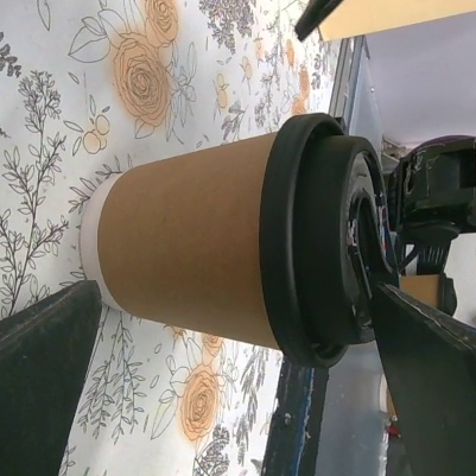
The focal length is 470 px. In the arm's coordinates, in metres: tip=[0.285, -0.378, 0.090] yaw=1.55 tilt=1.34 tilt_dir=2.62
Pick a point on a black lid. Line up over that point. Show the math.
Black lid: at (324, 249)
Going straight down, the gripper lands at: (186, 293)
Error right in the picture ≈ -0.009 m, after correcting for the viewing angle (in raw pixels, the point is right of the landing spot)
Error up in the picture ≈ 0.012 m
Picture right, in the arm's axes = (cos(yaw), sin(yaw)) = (cos(1.55), sin(1.55)) = (0.021, 1.000)
Picture up, in the arm's axes = (-sin(yaw), cos(yaw)) = (-1.000, 0.021)
Move = error right × picture right + error up × picture up = -0.009 × (0.021, 1.000) + 0.012 × (-1.000, 0.021) = (-0.012, -0.009) m
Target = tip + move = (0.285, -0.378) + (-0.012, -0.009) = (0.273, -0.387) m
Distance to move = √((-0.012)² + (-0.009)²) = 0.015 m
Lined up before the move (within 0.02 m)? 0.015 < 0.02, so yes
